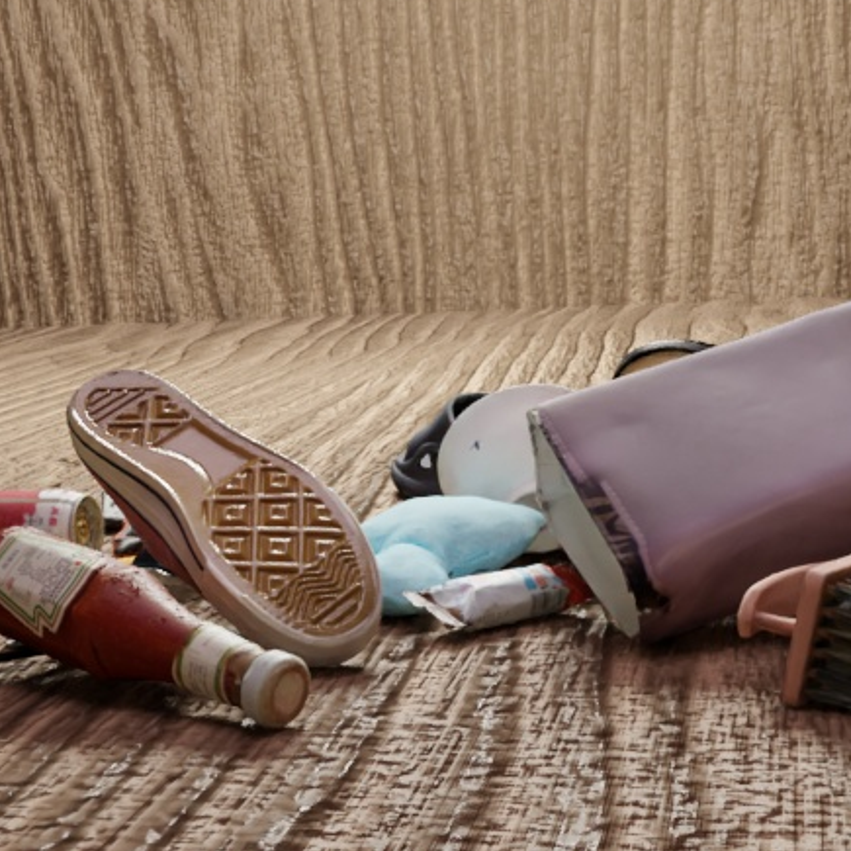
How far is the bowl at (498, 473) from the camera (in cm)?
111.6
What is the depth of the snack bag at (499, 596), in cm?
97.2
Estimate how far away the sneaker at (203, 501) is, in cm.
97.6
